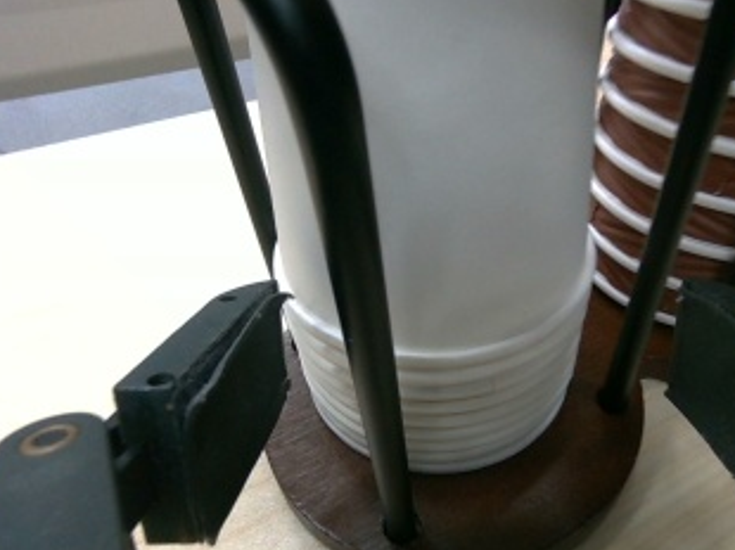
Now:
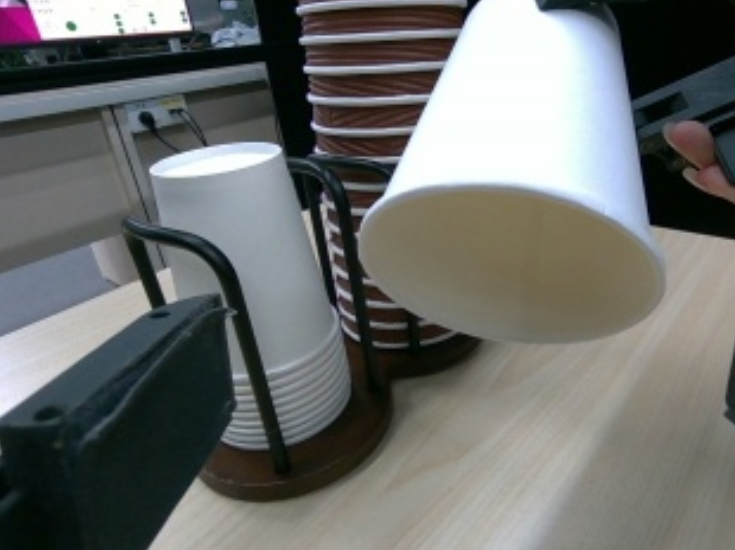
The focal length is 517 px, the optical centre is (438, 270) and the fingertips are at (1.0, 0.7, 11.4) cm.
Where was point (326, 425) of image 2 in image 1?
[498, 459]
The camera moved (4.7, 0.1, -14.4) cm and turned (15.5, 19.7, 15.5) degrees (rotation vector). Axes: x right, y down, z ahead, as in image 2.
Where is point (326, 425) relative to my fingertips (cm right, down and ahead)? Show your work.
Match in image 1: (498, 459)
Lens distortion: small
Without the rotation = (498, 459) rotated by (-15.5, -19.7, -15.5) degrees = (392, 637)
Shift in y = 637 - 425 = 212 px
Pixels from centre = 637 - 270 = 367 px
Depth = (focal length * move down - pixels from centre * move ahead) / shift = (517 * 0.1 - 367 * (-14.4)) / 212 = (51.7 - (-5284.8)) / 212 = 5336.5 / 212 = 25.2 cm
Right of the camera = (x - centre x) * depth / focal length = (326 - 438) * 25.2 / 517 = -5.5 cm
Down from the camera = (y - centre y) * depth / focal length = (425 - 270) * 25.2 / 517 = 7.6 cm
From the fingertips = (right, down, depth) - fingertips = (-5.5, 7.6, 25.2) - (1.0, 0.7, 11.4) = (-6.5, 6.9, 13.8) cm
Between the fingers? no
